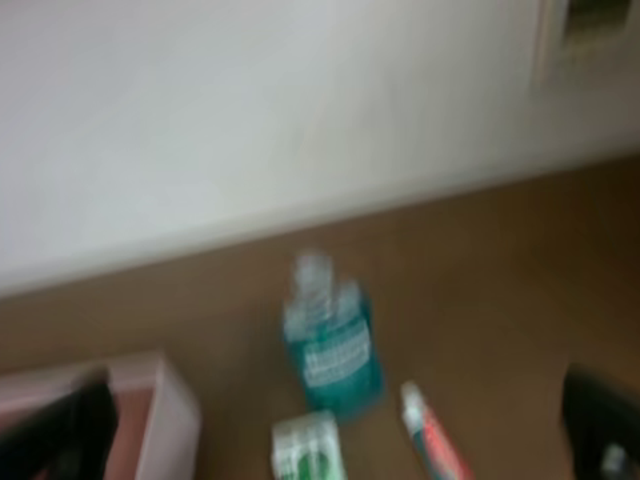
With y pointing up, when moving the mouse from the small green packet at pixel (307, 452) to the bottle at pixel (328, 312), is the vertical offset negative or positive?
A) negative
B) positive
B
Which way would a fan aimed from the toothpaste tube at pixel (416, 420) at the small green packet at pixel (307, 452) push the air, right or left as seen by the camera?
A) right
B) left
B
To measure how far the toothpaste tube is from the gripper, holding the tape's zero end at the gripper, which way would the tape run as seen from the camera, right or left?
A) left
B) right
B
